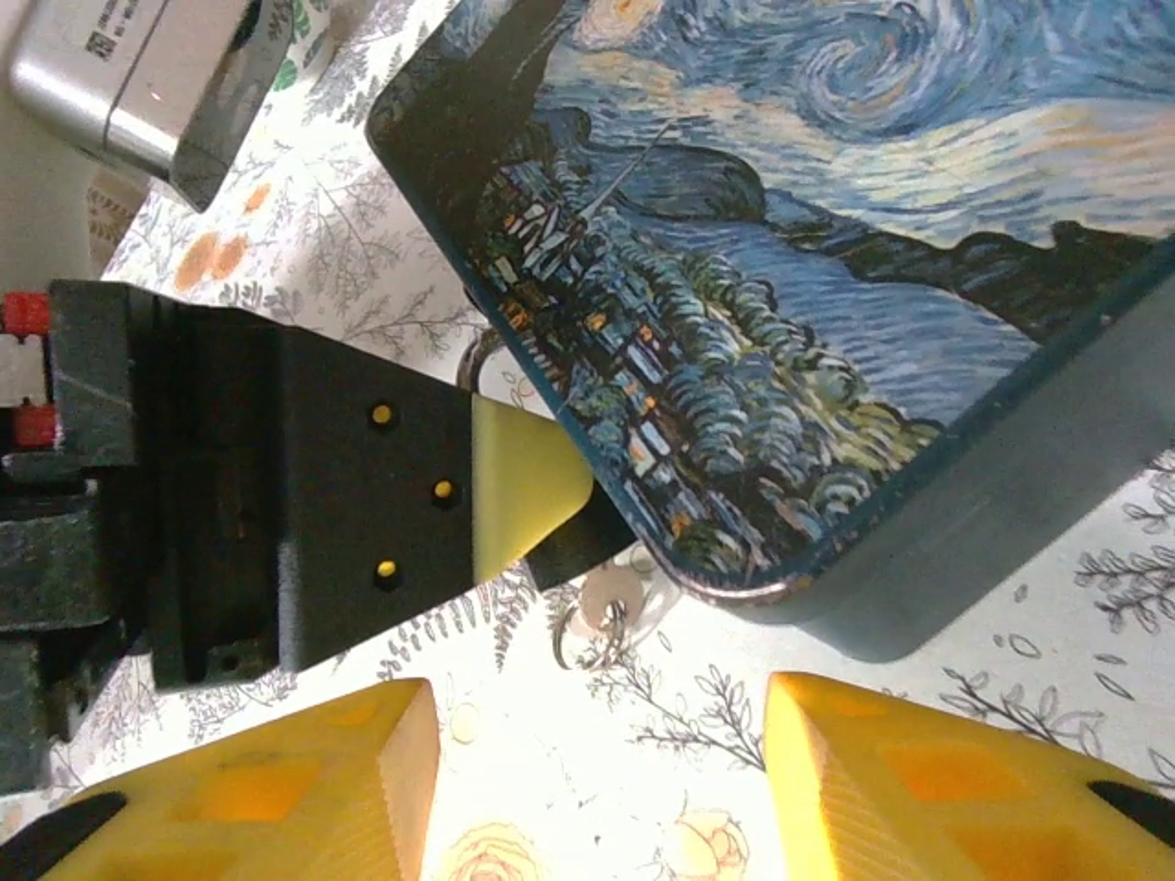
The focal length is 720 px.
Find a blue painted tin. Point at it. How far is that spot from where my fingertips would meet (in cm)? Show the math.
Where the fingertips would meet: pixel (601, 712), depth ≈ 9.3 cm
Blue painted tin: pixel (882, 276), depth ≈ 9.3 cm
Forward = object depth - fingertip depth = 9.3 - 9.3 = 0.0 cm
Right of the fingertips ≈ 3.6 cm
Down from the fingertips ≈ -5.7 cm
Distance = sqrt(forward^2 + right^2 + down^2) = sqrt(0.0^2 + 3.6^2 + (-5.7)^2) = 6.7 cm
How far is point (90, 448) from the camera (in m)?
0.091
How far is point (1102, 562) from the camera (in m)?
0.128
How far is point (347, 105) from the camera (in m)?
0.382
